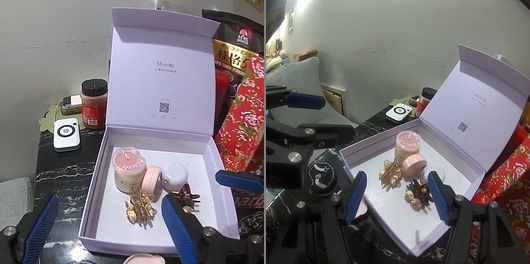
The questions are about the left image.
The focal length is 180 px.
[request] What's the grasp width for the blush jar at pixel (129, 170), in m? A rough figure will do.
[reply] About 0.05 m.
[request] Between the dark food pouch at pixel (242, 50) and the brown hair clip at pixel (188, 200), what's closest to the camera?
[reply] The brown hair clip.
